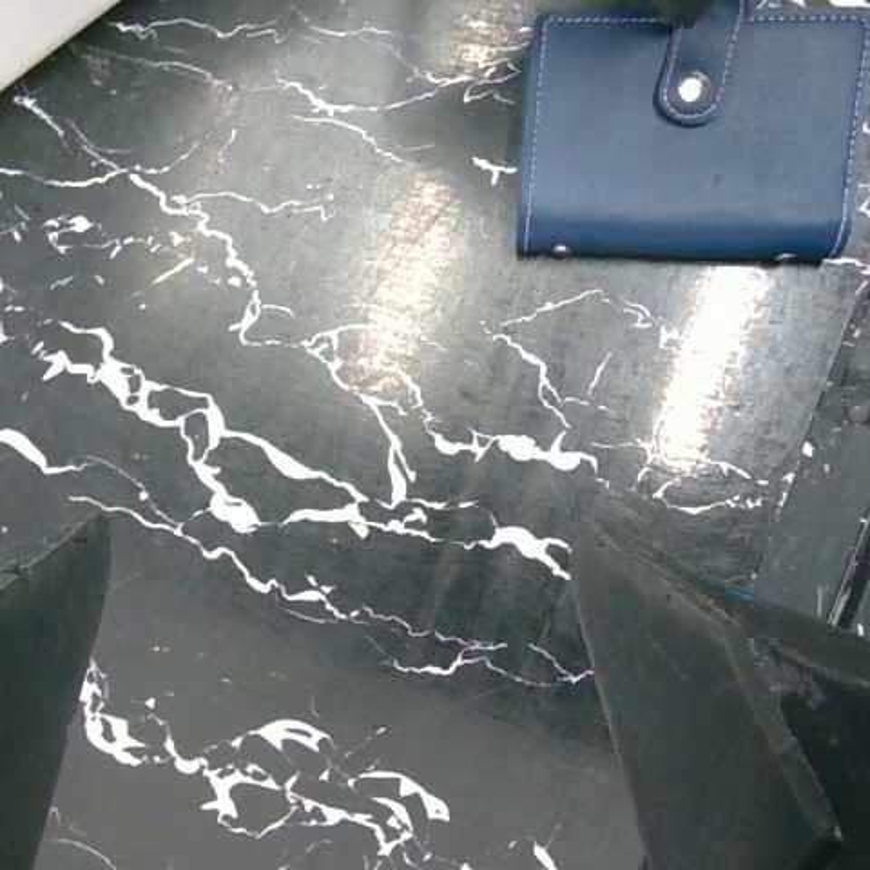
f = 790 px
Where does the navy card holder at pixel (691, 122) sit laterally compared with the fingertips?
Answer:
right by 116 mm
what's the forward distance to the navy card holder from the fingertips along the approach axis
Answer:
165 mm
